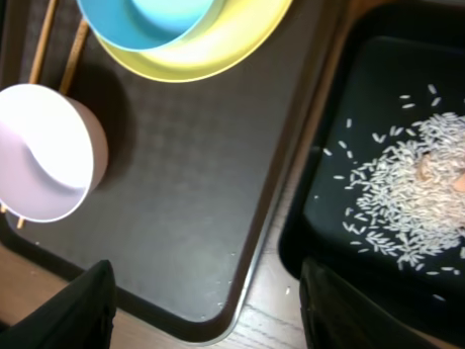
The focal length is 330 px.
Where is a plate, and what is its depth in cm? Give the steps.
Location: (187, 62)
Opposite edges: (126, 67), (288, 6)
Size in pixels = √((288 − 126)² + (67 − 6)²) = 173 px
Physical size ≈ 13.5 cm
Depth = focal length × physical size / size in pixels = 330 × 13.5 / 173 = 25.8 cm
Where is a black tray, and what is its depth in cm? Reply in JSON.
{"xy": [416, 46], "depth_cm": 21.9}
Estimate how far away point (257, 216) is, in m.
0.272
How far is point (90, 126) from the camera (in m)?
0.276
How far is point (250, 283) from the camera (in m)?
0.280
